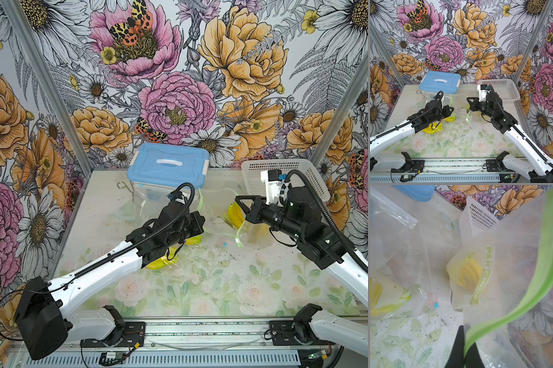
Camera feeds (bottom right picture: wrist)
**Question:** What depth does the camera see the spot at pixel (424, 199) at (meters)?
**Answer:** 0.170m, roughly.

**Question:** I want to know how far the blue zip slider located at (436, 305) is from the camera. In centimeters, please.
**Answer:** Roughly 32.8cm.

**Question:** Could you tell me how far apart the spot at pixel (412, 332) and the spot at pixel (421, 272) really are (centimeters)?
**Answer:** They're about 15.3cm apart.

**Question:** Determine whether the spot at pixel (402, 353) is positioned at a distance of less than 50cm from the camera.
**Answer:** yep

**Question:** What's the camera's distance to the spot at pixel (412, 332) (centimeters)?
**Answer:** Its depth is about 27.1cm.

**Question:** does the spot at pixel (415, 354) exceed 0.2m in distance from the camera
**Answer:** yep

